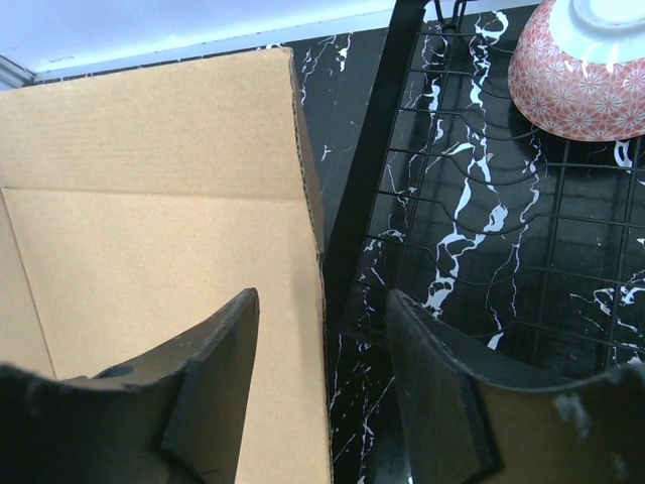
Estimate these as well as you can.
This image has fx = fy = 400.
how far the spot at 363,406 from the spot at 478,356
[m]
~0.224 metres.
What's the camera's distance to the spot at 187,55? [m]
~0.486 metres.
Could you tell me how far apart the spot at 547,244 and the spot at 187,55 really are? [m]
~0.456 metres.
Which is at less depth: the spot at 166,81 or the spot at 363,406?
The spot at 166,81.
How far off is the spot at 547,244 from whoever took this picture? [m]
~0.266 metres.
